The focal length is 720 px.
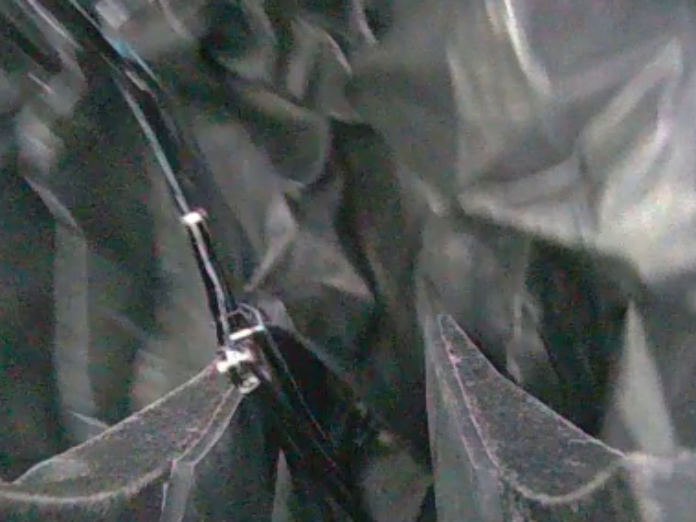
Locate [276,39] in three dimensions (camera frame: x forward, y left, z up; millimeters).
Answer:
(197, 20, 61)

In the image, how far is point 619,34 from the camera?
0.543 ft

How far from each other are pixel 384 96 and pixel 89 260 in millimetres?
104

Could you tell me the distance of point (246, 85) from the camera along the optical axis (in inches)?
7.80

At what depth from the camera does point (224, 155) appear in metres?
0.199

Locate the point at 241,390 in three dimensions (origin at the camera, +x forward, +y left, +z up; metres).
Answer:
(0.104, 0.015, -0.018)

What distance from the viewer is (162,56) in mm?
201

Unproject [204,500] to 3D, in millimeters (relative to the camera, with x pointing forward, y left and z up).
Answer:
(73, 14, -24)

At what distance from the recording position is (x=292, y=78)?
195 mm

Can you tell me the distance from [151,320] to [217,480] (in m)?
0.143

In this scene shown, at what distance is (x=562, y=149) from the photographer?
15.8 cm

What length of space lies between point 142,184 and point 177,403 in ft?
0.415

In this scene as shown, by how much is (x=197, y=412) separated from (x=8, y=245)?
151 mm

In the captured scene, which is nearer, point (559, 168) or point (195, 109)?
point (559, 168)

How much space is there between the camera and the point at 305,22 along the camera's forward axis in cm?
19.5

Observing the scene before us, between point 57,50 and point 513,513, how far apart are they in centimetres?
20.7

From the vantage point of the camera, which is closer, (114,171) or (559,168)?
(559,168)

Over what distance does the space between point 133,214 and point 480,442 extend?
0.157 meters

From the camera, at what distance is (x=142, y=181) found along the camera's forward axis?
0.213m

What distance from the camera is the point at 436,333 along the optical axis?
0.132 meters
